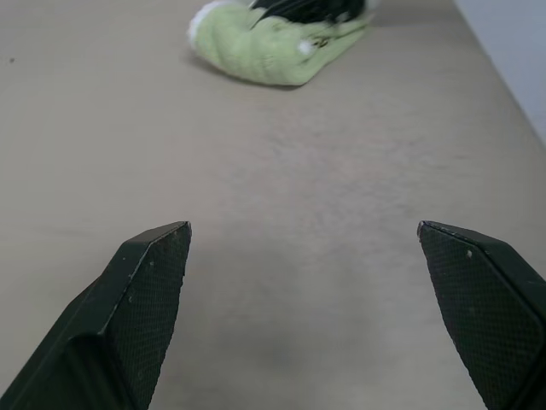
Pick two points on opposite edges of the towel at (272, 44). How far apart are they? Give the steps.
True size ≈ 13.6 cm
Edge pixels: (189, 36), (342, 52)
Size in the image = √((342 - 189)² + (52 - 36)²) = 154 px
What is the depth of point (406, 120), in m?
0.240
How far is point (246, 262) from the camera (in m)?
0.175
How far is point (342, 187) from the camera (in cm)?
20.3
